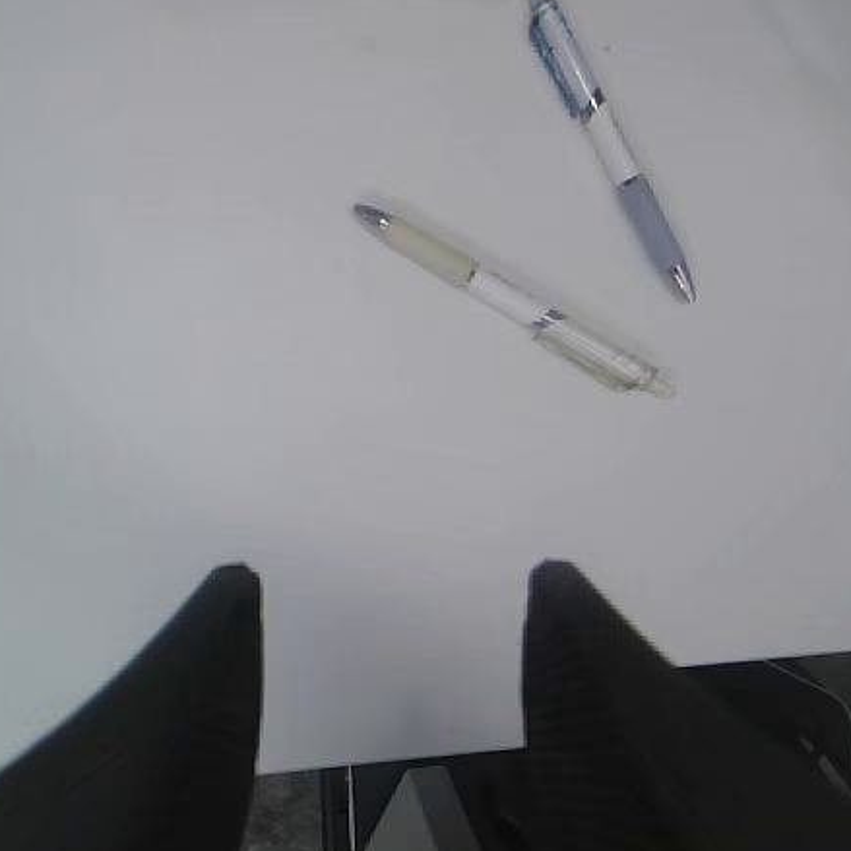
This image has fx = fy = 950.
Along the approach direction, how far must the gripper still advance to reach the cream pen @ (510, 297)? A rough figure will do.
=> Around 10 in.
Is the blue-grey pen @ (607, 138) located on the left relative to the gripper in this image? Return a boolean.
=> False
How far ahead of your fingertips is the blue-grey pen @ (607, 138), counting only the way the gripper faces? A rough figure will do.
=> Around 12 in.
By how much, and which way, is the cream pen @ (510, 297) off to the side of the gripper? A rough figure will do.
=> 2 in right.
